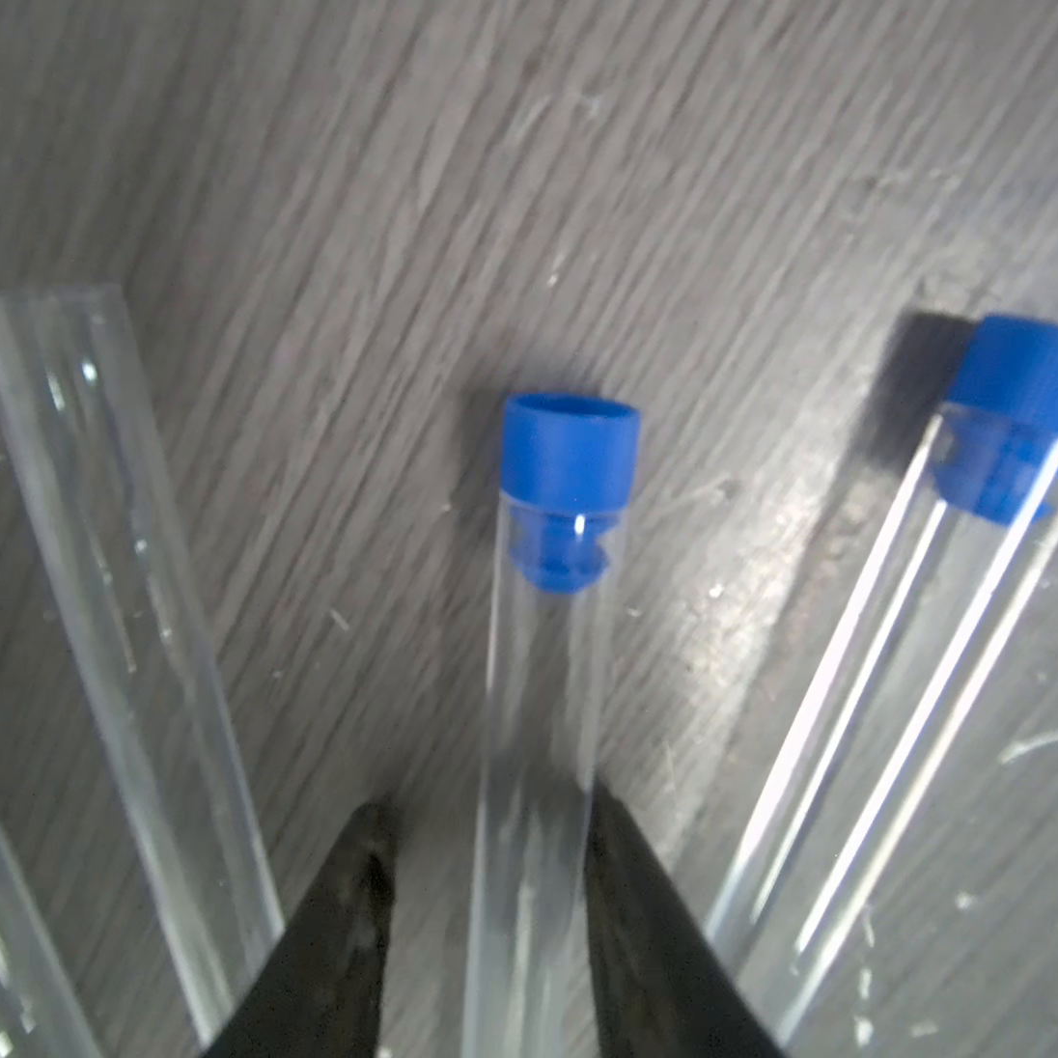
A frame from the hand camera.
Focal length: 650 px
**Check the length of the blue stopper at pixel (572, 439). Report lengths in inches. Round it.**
about 1 inch

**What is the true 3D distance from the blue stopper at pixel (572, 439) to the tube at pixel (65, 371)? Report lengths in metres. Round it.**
about 0.06 metres

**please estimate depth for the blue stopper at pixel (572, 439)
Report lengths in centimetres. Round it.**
about 7 centimetres

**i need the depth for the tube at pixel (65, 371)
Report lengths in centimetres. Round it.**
about 8 centimetres

